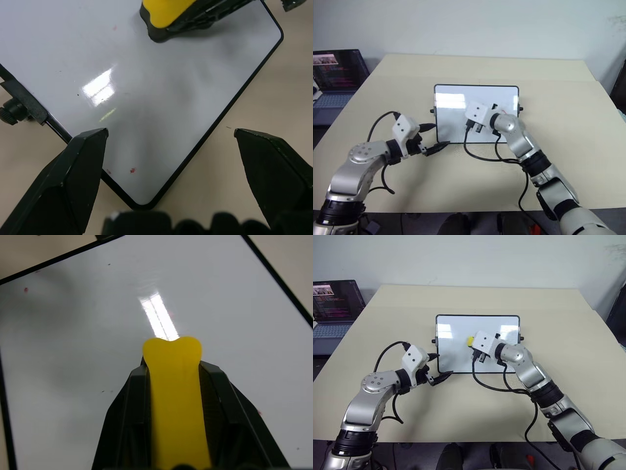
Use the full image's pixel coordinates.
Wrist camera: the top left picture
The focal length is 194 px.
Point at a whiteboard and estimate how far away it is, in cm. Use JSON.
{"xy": [147, 93], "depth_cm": 14.8}
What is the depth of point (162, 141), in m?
0.146
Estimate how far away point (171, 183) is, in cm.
14.1
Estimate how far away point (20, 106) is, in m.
0.112
